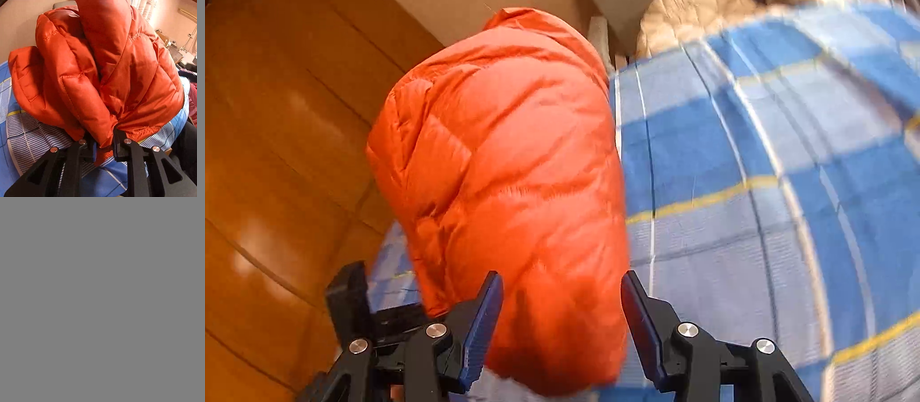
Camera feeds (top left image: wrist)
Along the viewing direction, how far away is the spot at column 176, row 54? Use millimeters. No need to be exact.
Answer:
approximately 1347mm
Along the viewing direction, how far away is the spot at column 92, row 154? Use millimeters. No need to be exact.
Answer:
approximately 71mm
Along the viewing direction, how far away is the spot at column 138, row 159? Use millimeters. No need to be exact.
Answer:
approximately 58mm
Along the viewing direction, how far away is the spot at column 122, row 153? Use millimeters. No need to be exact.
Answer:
approximately 72mm
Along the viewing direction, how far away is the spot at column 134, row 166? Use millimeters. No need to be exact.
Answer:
approximately 50mm
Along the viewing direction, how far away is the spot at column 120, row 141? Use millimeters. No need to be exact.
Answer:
approximately 84mm
